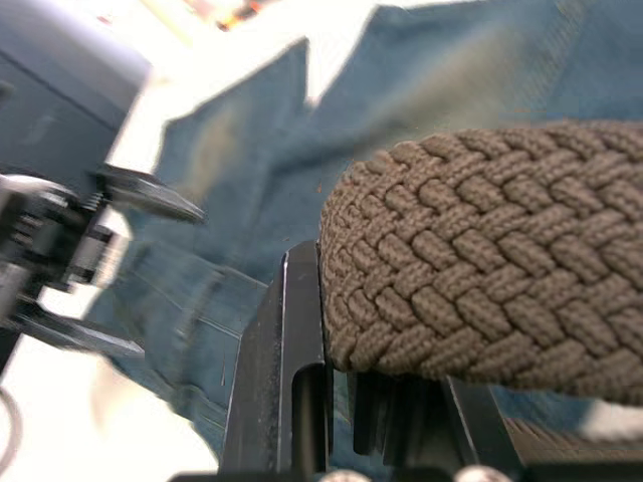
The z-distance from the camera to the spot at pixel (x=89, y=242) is 21 cm.
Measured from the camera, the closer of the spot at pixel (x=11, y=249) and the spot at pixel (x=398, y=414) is the spot at pixel (x=398, y=414).
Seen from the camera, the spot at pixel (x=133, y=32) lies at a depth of 65 cm.
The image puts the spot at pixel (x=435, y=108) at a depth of 26 cm.
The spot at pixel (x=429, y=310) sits 5 cm from the camera.
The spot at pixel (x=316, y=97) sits 35 cm from the camera.
